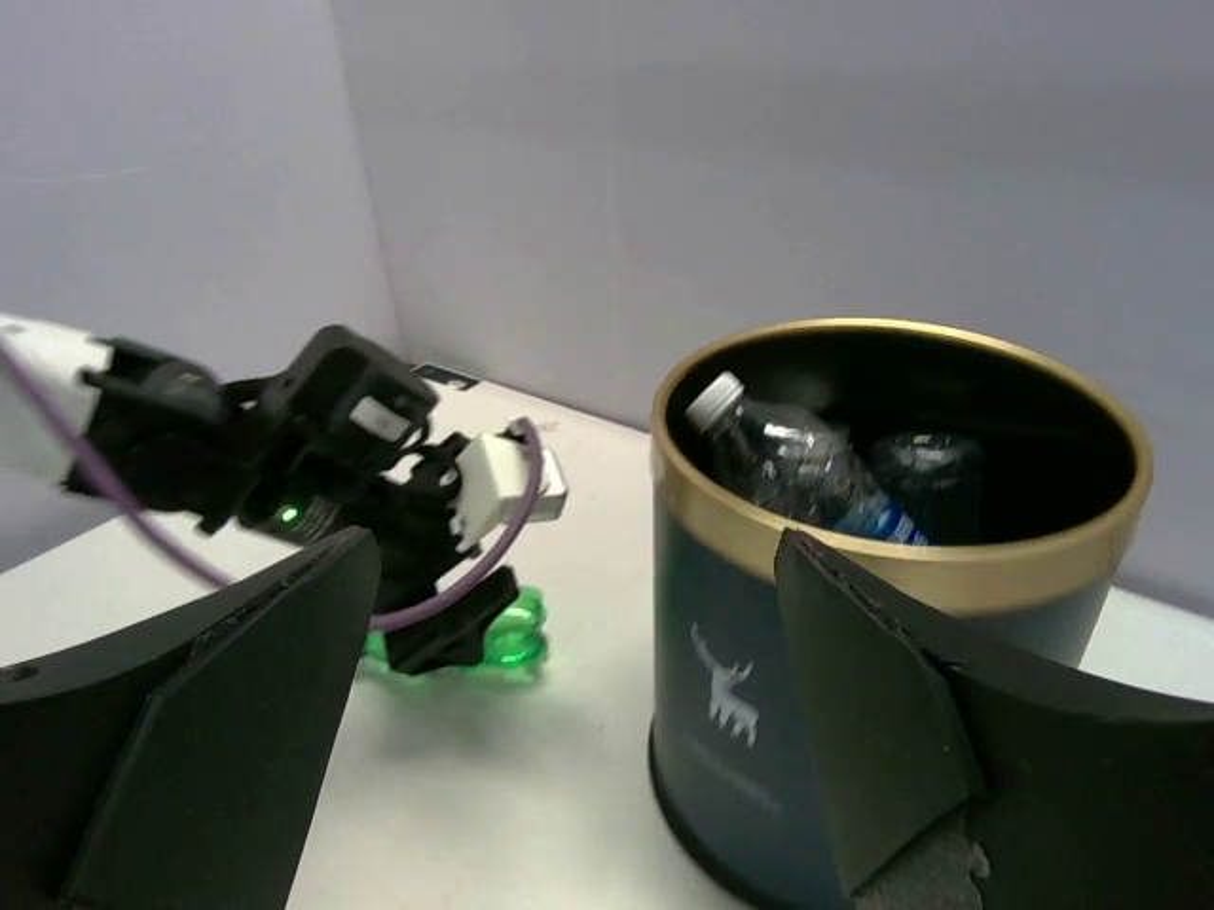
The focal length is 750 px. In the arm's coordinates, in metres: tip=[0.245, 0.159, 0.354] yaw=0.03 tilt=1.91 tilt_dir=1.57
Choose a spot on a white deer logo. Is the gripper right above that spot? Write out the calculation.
White deer logo: pixel (731, 711)
Going straight down, the gripper lands: below the picture
Gap right in the picture ≈ 0.053 m
Gap up in the picture ≈ 0.122 m
Picture right, in the arm's axes = (cos(yaw), sin(yaw)) = (cos(0.03), sin(0.03)) = (1.000, 0.030)
Picture up, in the arm's axes = (-sin(yaw), cos(yaw)) = (-0.030, 1.000)
Move = gap right × picture right + gap up × picture up = 0.053 × (1.000, 0.030) + 0.122 × (-0.030, 1.000) = (0.049, 0.124) m
Goal = tip + move = (0.245, 0.159) + (0.049, 0.124) = (0.294, 0.283) m
Distance to move = √(0.049² + 0.124²) = 0.133 m
Lined up (within 0.02 m)? 0.133 ≥ 0.02, so no
